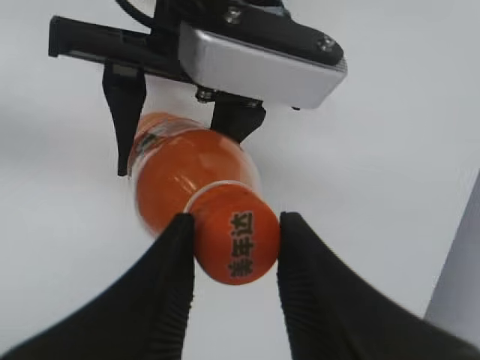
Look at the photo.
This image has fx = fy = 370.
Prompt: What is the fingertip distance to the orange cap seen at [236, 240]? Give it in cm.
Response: 1.2 centimetres

